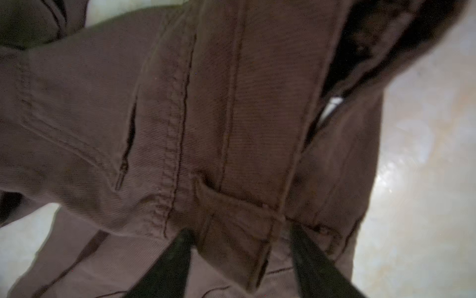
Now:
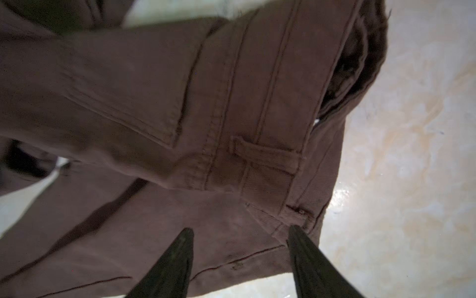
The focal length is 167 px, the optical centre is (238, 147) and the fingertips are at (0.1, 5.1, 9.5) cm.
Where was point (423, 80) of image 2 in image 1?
out of view
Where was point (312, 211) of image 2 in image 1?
[340, 229]
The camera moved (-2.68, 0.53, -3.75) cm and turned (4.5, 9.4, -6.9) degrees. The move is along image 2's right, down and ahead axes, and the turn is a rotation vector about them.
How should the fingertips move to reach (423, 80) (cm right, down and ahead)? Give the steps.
Match in image 1: out of view, so can't triangulate
Estimated depth ≈ 13.9 cm
Right of the camera ≈ 15.5 cm
Down from the camera ≈ -5.2 cm
From the fingertips = (right, down, depth) − fingertips = (15.5, -5.2, 13.9) − (0.1, 5.1, 9.5) = (15.4, -10.3, 4.4) cm
If I closed now, would that point be between the fingertips? no
